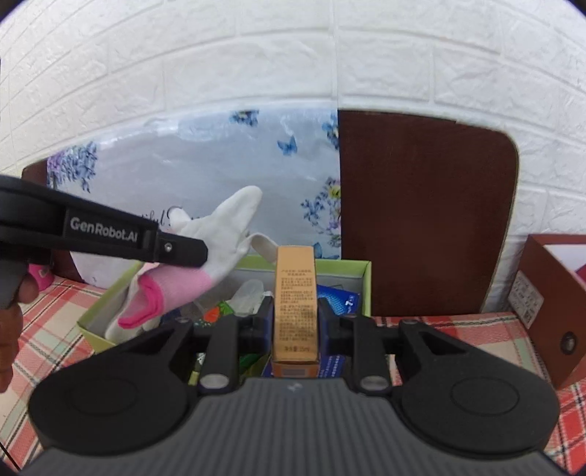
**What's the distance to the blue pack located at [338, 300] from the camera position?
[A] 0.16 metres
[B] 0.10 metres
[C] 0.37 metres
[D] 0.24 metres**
[D]

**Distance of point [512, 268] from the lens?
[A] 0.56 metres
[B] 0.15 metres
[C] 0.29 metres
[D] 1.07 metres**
[C]

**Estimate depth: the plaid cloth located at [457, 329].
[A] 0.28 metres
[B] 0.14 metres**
[A]

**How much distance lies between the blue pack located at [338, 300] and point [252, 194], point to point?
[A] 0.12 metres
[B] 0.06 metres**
[A]

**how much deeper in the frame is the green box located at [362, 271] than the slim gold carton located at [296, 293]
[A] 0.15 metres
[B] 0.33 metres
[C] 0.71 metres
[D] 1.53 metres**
[A]

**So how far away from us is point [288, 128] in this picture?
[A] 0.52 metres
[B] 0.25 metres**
[B]

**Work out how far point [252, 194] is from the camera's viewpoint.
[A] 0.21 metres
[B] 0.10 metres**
[A]

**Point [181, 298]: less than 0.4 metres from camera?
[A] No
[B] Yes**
[B]

